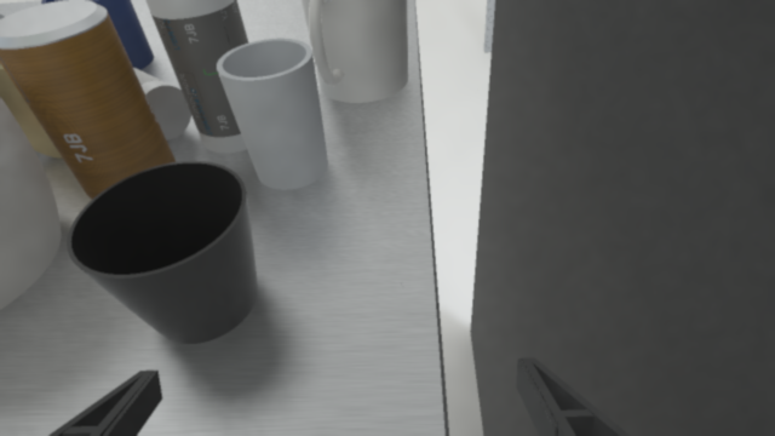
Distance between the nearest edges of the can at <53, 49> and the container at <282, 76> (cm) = 6.0 cm
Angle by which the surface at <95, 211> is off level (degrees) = 80°
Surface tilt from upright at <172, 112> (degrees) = 0°
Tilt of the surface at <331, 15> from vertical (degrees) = 2°
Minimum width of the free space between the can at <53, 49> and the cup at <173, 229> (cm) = 7.6 cm
